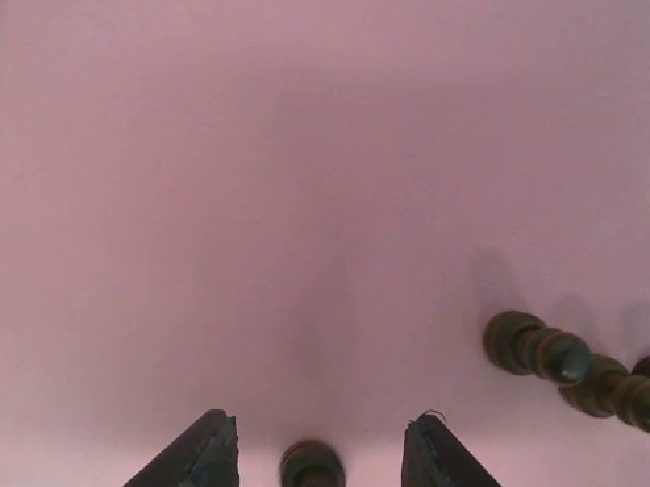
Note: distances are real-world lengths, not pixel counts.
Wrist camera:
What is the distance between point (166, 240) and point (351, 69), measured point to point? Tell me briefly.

From point (166, 240) to point (351, 69) it is 60 mm.

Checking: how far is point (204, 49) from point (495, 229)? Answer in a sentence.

The actual distance between point (204, 49) and point (495, 229) is close to 83 mm.

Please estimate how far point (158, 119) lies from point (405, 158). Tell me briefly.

As the crow flies, point (158, 119) to point (405, 158) is 60 mm.

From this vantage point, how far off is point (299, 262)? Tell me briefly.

The z-distance from the camera to point (299, 262) is 124 mm.

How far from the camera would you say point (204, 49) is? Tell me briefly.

Point (204, 49) lies at roughly 122 mm from the camera.

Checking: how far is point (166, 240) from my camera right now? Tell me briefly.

Point (166, 240) sits 120 mm from the camera.

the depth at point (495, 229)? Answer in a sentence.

The distance between the camera and point (495, 229) comes out to 130 mm.

